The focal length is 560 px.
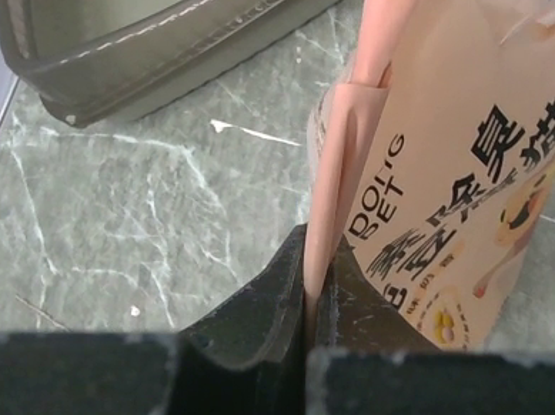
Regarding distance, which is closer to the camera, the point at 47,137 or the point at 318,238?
the point at 318,238

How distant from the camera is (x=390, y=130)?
15.2 centimetres

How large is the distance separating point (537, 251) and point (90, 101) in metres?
0.371

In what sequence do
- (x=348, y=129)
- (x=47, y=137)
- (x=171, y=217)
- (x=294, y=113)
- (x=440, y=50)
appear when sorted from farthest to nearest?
(x=47, y=137)
(x=171, y=217)
(x=294, y=113)
(x=440, y=50)
(x=348, y=129)

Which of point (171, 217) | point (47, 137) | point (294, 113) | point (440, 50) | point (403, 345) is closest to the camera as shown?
point (403, 345)

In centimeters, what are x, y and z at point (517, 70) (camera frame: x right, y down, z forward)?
(8.3, -4.7, 18.3)

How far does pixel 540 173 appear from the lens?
23.0 cm

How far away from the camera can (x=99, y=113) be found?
1.595ft

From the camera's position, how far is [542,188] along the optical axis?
0.245 metres

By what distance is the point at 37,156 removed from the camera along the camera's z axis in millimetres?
615

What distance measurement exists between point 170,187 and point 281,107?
127mm

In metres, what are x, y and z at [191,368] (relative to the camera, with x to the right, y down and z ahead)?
(-0.006, 0.011, 0.041)

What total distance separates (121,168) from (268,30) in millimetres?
202

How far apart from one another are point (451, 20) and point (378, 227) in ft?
0.212

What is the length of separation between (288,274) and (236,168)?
1.226 feet

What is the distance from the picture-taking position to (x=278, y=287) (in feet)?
0.337

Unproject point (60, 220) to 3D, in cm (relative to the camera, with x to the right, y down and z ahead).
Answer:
(-21.1, 1.2, 57.8)

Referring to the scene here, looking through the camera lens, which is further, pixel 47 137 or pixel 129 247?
pixel 47 137

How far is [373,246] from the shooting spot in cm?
16.2

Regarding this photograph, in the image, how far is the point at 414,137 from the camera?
16.0 centimetres

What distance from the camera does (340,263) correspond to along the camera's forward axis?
0.380ft

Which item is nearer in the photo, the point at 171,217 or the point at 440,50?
the point at 440,50

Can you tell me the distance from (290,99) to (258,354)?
0.404m
